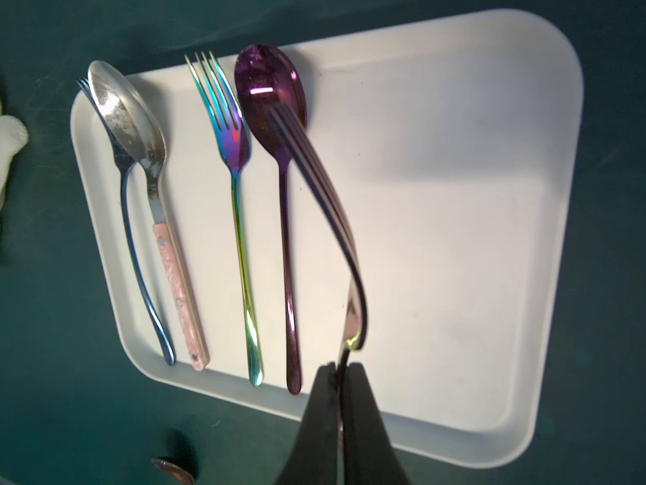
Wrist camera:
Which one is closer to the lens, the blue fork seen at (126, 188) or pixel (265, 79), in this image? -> Pixel (265, 79)
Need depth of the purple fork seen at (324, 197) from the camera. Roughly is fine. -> 3 in
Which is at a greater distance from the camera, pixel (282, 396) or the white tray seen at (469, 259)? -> Pixel (282, 396)
